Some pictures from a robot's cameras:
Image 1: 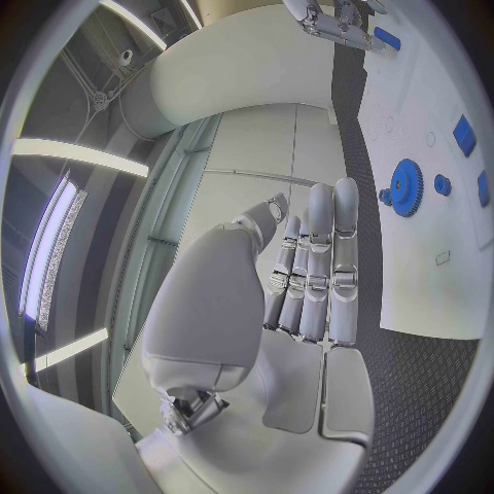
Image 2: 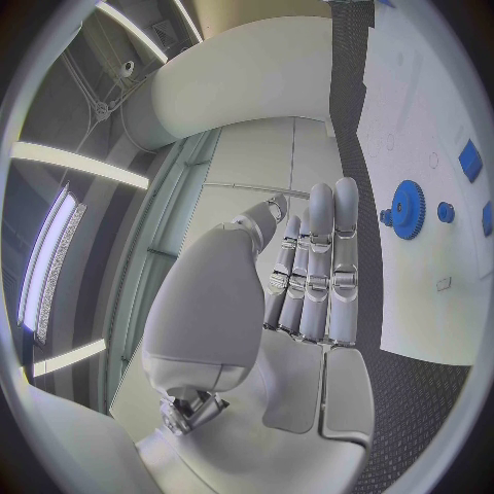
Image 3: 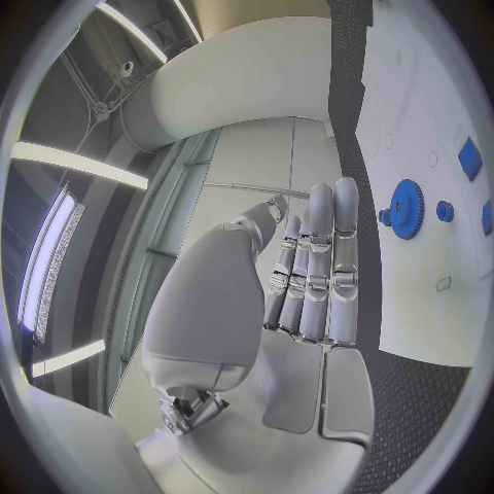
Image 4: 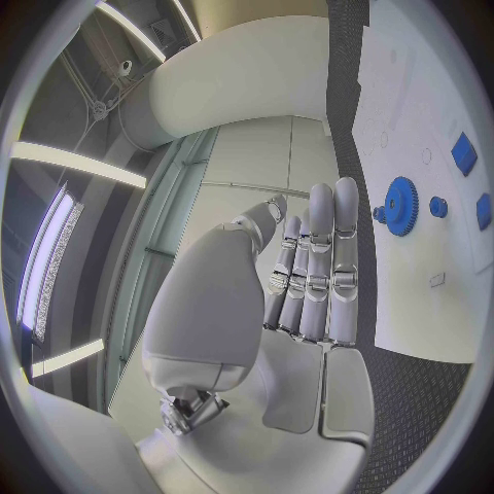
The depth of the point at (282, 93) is 0.97 meters.
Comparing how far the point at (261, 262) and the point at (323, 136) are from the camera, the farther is the point at (323, 136).
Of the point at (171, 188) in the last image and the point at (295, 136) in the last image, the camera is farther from the point at (171, 188) in the last image.
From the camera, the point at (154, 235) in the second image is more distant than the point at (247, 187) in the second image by 0.25 meters.
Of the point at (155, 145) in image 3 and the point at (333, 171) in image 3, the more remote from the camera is the point at (155, 145) in image 3.
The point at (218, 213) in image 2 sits 1.27 meters from the camera.
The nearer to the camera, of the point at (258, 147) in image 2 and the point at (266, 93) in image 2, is the point at (266, 93) in image 2.
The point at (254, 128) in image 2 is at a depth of 1.50 meters.
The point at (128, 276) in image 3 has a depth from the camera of 1.20 meters.
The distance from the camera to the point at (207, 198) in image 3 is 1.35 meters.
